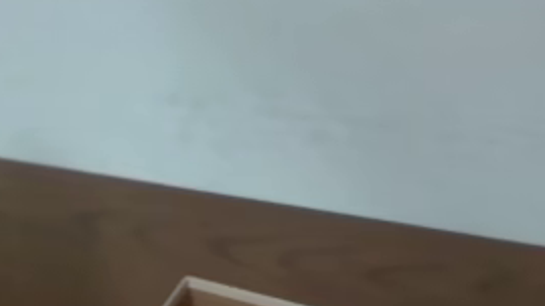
The spot at (102, 195) or the spot at (256, 63): which one is nearer the camera?
A. the spot at (102, 195)
B. the spot at (256, 63)

B.

The spot at (321, 250) from the spot at (310, 298), distance?
A. 8.4 centimeters
B. 4.7 centimeters

A.

Distance of the spot at (321, 250) from the lens?
A. 81.3 centimeters
B. 175.4 centimeters

A.

Estimate the camera's range to the spot at (310, 298).
A. 74.4 centimeters
B. 44.1 centimeters

A.

Is the spot at (177, 136) out past 40 centimeters from the camera?
A. Yes
B. No

A.

How much further from the camera does the spot at (43, 159) appear to be than the spot at (242, 280)?
A. 23.2 centimeters
B. 34.4 centimeters

A.

